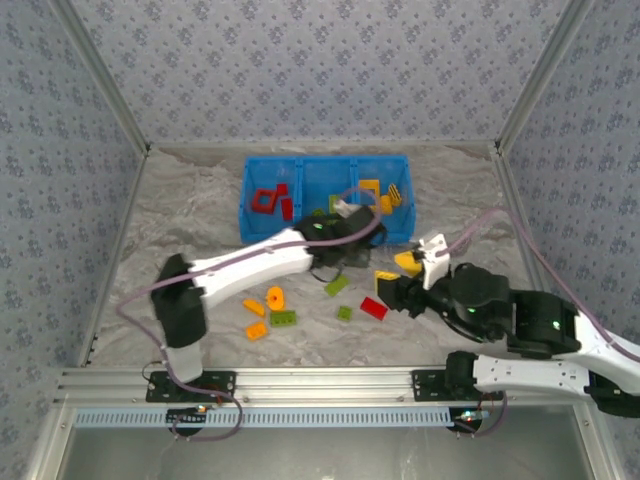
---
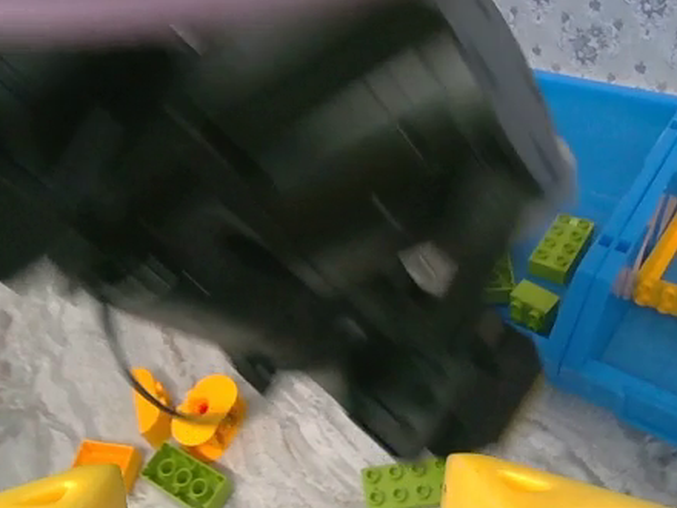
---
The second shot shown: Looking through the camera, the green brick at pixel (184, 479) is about four hundred fifty-four millimetres away.
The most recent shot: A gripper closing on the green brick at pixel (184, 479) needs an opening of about thirty-five millimetres.
